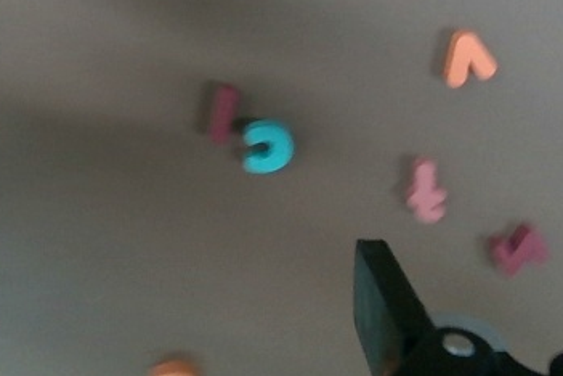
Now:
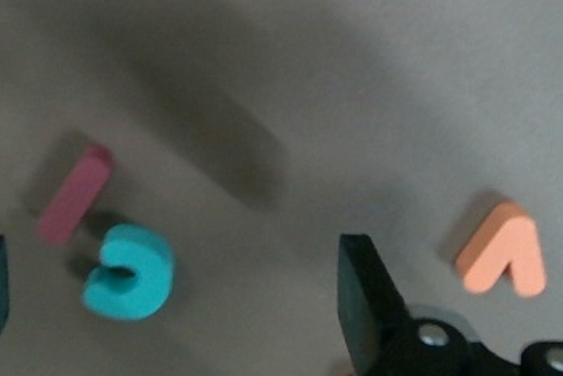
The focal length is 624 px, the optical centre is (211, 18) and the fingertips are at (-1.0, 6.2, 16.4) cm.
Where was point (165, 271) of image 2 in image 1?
[285, 136]
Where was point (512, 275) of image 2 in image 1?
[474, 68]
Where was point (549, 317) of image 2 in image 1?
[504, 86]
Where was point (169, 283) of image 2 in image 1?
[292, 145]
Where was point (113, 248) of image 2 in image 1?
[252, 134]
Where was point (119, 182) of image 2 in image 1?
[243, 99]
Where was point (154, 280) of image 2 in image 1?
[283, 145]
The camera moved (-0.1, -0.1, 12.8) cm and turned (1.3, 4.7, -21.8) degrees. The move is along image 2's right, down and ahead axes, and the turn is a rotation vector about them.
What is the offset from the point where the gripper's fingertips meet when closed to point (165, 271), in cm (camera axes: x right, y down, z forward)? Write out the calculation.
Match in image 1: (285, 136)
Lens distortion: small
With the camera's turn undone = (285, 136) rotated by (-1.3, -4.7, 21.8) degrees = (183, 159)
Parallax in y = 159 - 271 = -112 px
Pixels from centre = 159 - 18 = 141 px
Depth = (focal length · move down - pixels from centre · move ahead) / parallax = (624 · (-0.1) - 141 · 12.8) / (-112) = (-62.4 - 1804.8) / (-112) = -1867.2 / (-112) = 16.7 cm
Right of the camera = (x - centre x) · depth / focal length = (165 - 211) · 16.7 / 624 = -1.2 cm
Down from the camera = (y - centre y) · depth / focal length = (271 - 18) · 16.7 / 624 = 6.8 cm
Offset = (right, down, depth) - fingertips = (-1.2, 6.8, 16.7) - (-1.0, 6.2, 16.4) = (-0.2, 0.6, 0.3) cm
Between the fingers? yes
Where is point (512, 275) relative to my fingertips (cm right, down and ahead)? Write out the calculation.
Match in image 1: (474, 68)
Lens distortion: small
With the camera's turn undone = (474, 68) rotated by (-1.3, -4.7, 21.8) degrees = (379, 163)
Parallax in x = 379 - 512 = -133 px
Pixels from centre = 379 - 211 = 168 px
Depth = (focal length · move right - pixels from centre · move ahead) / parallax = (624 · (-0.1) - 168 · 12.8) / (-133) = (-62.4 - 2150.4) / (-133) = -2212.8 / (-133) = 16.6 cm
Right of the camera = (x - centre x) · depth / focal length = (512 - 211) · 16.6 / 624 = 8.0 cm
Down from the camera = (y - centre y) · depth / focal length = (275 - 18) · 16.6 / 624 = 6.8 cm
Offset = (right, down, depth) - fingertips = (8.0, 6.8, 16.6) - (-1.0, 6.2, 16.4) = (9.0, 0.6, 0.2) cm
Between the fingers? no
